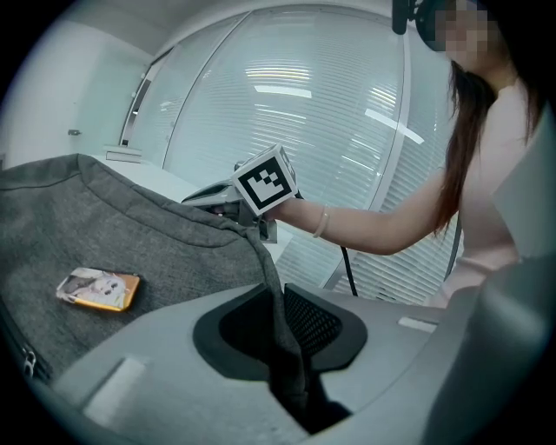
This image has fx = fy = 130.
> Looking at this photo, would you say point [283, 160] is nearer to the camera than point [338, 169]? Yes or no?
Yes
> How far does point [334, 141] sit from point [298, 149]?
12.9 centimetres
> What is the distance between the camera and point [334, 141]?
39.5 centimetres
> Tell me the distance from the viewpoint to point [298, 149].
43.5 centimetres
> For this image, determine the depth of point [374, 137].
35.1 centimetres
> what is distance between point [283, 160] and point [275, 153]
1.3 centimetres
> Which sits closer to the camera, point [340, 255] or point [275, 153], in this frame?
Point [275, 153]
